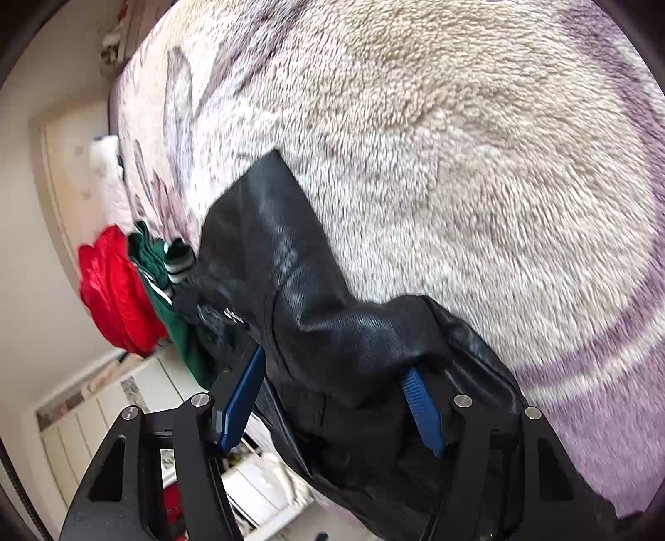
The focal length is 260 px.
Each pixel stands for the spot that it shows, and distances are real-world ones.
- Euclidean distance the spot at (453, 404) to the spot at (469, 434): 1.4 centimetres
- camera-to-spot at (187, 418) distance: 6.0 centimetres
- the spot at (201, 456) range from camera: 4.6 centimetres
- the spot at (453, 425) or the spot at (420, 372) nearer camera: the spot at (453, 425)
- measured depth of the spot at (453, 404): 6.5 centimetres
